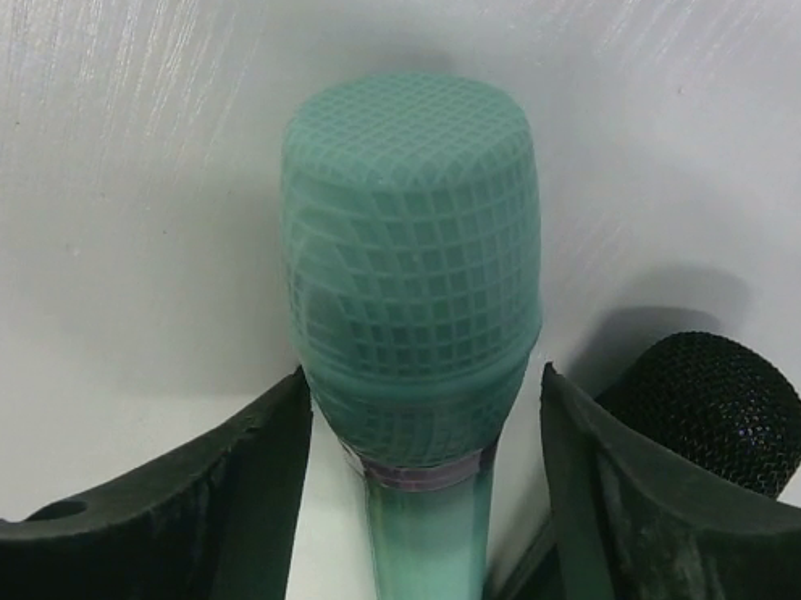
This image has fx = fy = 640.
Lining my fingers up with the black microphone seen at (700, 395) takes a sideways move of 62 mm to the right.
